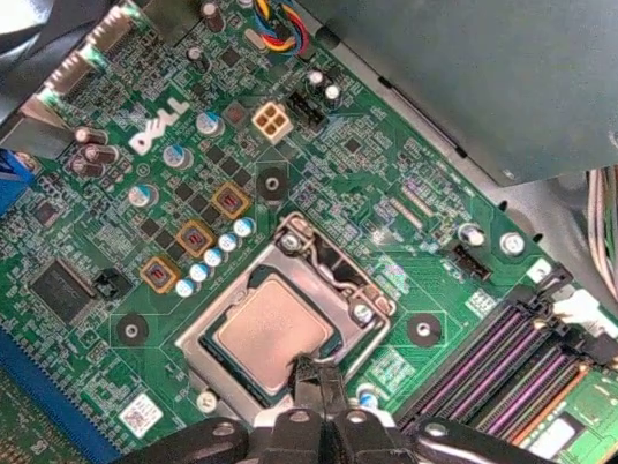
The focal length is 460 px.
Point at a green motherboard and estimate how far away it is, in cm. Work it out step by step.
Location: (368, 182)
Edges: (83, 415), (374, 95)
Size in the image = √((374 − 83)² + (415 − 95)²) = 433 px
Physical size ≈ 16.3 cm
Depth = focal length × physical size ÷ size in the image = 460 × 16.3 ÷ 433 = 17.3 cm
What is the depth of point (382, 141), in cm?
16.9
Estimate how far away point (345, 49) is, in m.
0.18
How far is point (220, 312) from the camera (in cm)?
16.5
